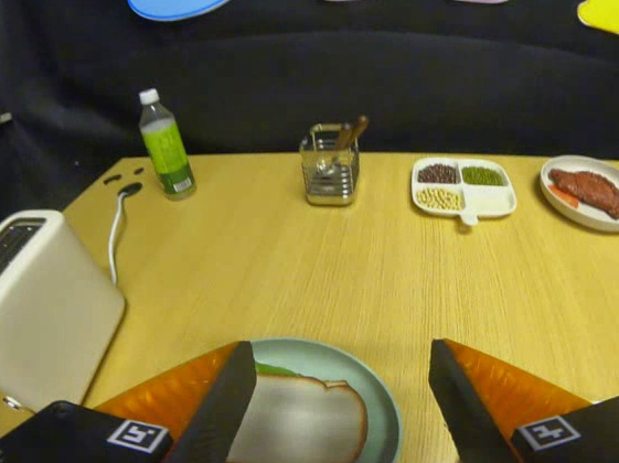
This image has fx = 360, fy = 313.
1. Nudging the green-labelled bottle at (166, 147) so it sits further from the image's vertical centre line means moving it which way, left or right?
left
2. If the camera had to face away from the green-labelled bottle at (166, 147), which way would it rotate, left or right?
right
